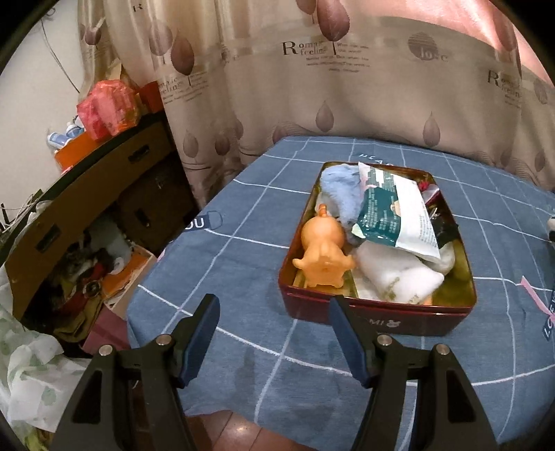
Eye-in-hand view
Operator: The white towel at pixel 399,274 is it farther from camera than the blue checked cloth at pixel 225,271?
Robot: Nope.
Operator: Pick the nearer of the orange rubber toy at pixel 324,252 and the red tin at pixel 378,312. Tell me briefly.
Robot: Closer: the red tin
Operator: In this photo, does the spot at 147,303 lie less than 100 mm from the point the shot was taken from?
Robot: Nope.
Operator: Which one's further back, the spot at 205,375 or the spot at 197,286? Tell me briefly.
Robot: Looks like the spot at 197,286.
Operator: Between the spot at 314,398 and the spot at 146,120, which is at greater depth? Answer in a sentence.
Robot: The spot at 146,120 is further.
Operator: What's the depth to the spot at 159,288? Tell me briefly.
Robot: 243 mm, roughly.
